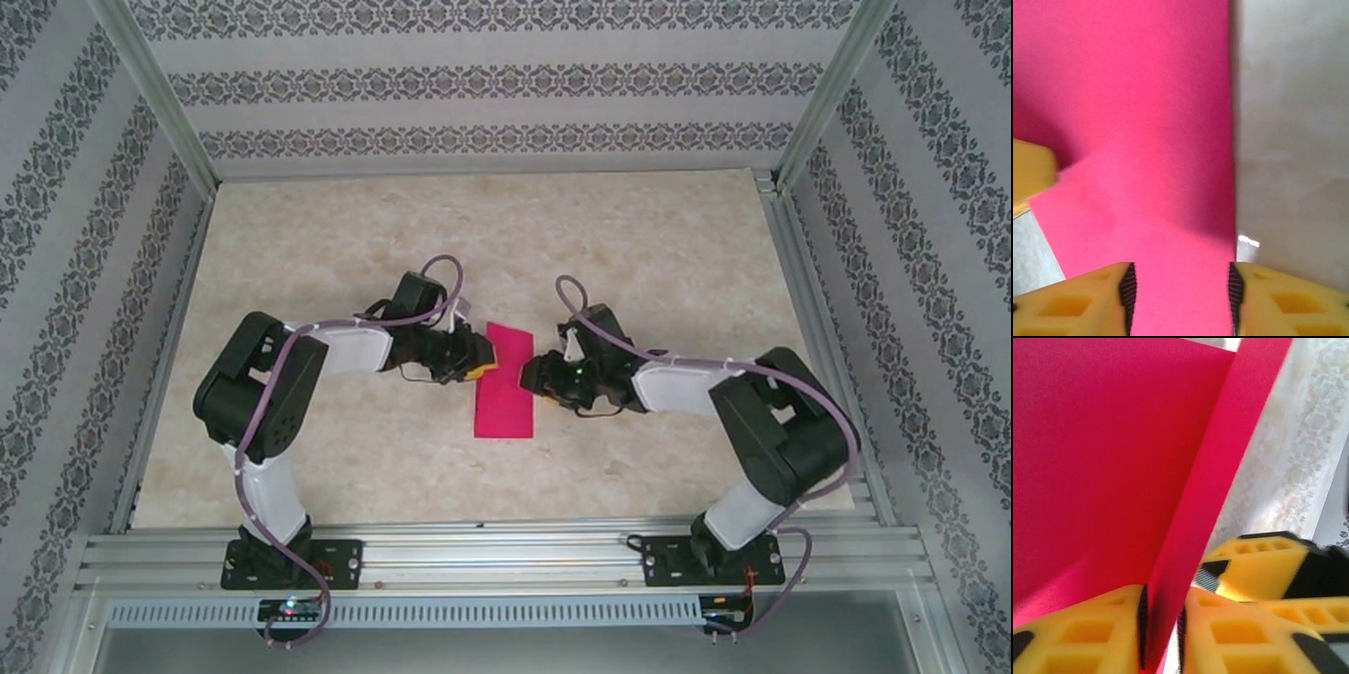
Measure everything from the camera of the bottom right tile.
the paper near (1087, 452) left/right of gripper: left
